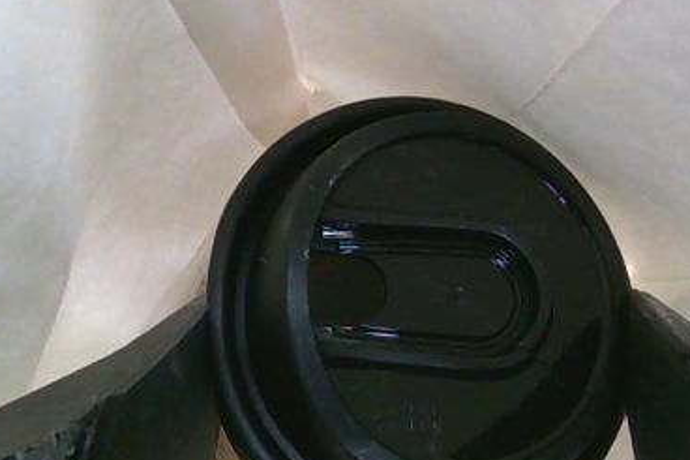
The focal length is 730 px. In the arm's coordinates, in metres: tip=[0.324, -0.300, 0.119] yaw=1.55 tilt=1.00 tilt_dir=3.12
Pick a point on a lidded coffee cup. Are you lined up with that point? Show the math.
Lidded coffee cup: at (420, 312)
Spot straight below the gripper: (425, 303)
Error right in the picture ≈ 0.000 m
Error up in the picture ≈ -0.002 m
Picture right, in the arm's axes = (cos(yaw), sin(yaw)) = (cos(1.55), sin(1.55)) = (0.021, 1.000)
Picture up, in the arm's axes = (-sin(yaw), cos(yaw)) = (-1.000, 0.021)
Move = error right × picture right + error up × picture up = 0.000 × (0.021, 1.000) + (-0.002) × (-1.000, 0.021) = (0.002, 0.000) m
Target = tip + move = (0.324, -0.300) + (0.002, 0.000) = (0.326, -0.300) m
Length of the move = √(0.002² + 0.000²) = 0.002 m
Lined up (within 0.02 m)? 0.002 < 0.02, so yes
